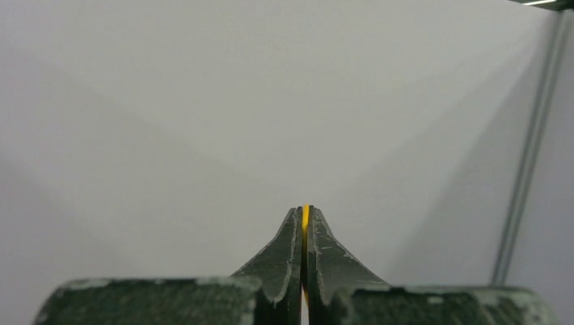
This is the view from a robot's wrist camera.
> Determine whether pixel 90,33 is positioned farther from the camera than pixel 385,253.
No.
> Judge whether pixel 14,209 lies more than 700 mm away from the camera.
No.
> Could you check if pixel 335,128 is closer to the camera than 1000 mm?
Yes.
